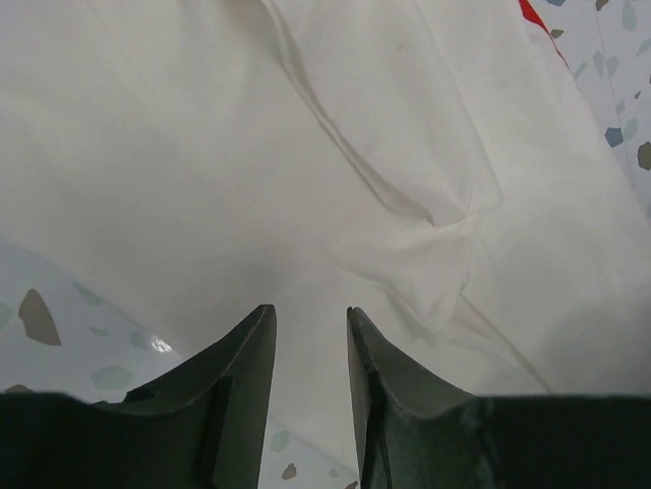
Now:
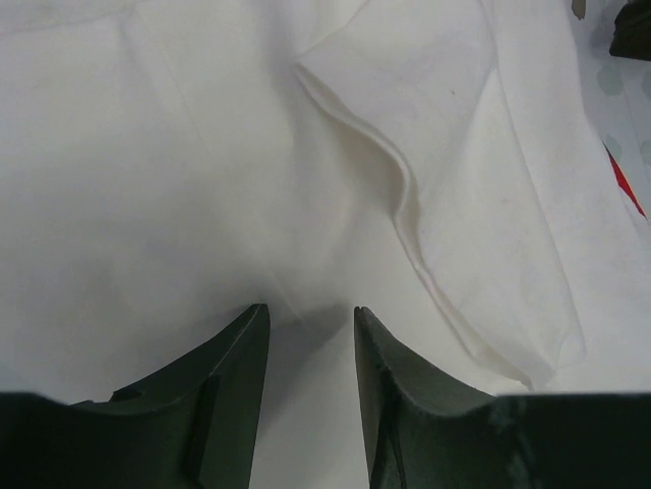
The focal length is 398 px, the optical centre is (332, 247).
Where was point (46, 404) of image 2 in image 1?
on the gripper
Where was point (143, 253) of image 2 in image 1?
out of view
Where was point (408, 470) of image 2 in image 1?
on the gripper
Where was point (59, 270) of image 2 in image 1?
out of view
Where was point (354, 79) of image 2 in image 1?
out of view
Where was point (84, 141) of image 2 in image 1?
out of view
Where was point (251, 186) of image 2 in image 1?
out of view
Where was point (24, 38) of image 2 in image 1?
out of view
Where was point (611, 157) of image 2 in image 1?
out of view
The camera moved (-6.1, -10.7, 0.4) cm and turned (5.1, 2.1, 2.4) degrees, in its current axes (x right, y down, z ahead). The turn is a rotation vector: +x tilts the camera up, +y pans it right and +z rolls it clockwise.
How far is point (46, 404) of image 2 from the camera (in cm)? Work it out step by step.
Same point in image 1: it moves with the camera, so can't triangulate
Estimated depth ≈ 3.6 cm
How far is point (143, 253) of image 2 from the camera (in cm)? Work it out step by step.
Same point in image 1: out of view, so can't triangulate
Estimated depth ≈ 13.7 cm
